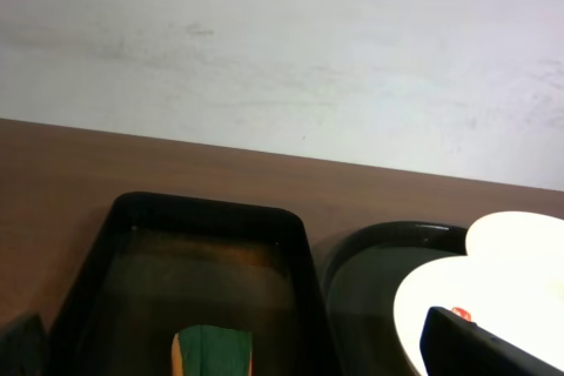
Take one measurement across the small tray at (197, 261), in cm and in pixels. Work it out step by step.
Physical size ≈ 19.0 cm
Opposite edges: (67, 299), (322, 299)
Size in pixels = 322 - 67 = 255 px
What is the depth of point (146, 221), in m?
0.396
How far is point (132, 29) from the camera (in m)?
0.533
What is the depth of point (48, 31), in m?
0.531
